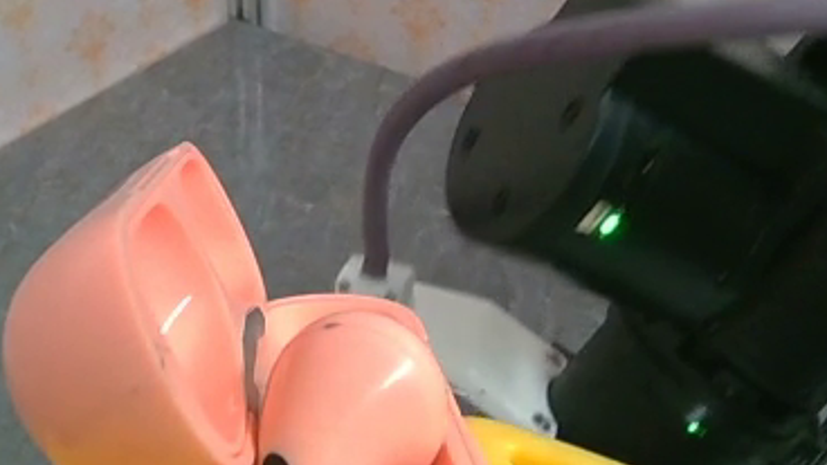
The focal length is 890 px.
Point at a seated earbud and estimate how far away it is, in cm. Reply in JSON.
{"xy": [356, 396], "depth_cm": 7.3}
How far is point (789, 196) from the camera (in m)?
0.199
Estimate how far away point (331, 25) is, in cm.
92.1
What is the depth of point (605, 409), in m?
0.245
